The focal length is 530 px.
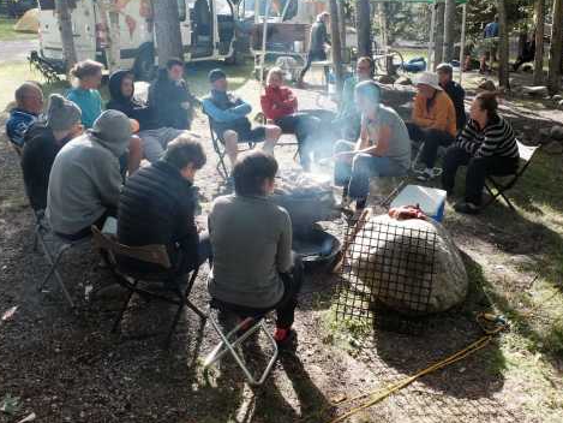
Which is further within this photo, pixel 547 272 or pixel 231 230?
pixel 547 272

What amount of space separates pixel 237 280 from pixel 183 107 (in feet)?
13.0

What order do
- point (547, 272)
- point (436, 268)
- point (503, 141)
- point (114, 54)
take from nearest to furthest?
point (436, 268) < point (547, 272) < point (503, 141) < point (114, 54)

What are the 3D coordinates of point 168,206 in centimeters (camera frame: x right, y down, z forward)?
(-66, -3, 312)

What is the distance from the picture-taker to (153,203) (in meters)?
3.09

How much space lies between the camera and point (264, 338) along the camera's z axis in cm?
357

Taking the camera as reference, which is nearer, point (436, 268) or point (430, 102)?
point (436, 268)

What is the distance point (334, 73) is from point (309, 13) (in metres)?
7.52

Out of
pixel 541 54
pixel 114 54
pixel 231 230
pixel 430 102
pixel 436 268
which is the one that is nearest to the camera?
pixel 231 230

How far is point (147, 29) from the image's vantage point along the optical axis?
12125mm

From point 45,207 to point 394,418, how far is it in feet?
10.1

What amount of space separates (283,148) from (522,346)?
4755 mm

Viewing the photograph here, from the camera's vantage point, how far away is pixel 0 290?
13.2 feet

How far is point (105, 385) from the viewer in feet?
10.1

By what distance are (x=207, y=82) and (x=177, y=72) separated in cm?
635

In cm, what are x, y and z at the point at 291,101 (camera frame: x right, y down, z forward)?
(12, -143, 693)

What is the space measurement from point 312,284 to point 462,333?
3.75 feet

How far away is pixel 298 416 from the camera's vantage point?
115 inches

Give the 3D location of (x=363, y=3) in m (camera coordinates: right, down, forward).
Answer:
(1.47, -3.74, 9.53)

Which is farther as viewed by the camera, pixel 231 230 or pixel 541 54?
pixel 541 54

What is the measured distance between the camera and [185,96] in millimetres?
6574

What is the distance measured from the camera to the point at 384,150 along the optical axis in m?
5.25

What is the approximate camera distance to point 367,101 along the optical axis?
5.14m
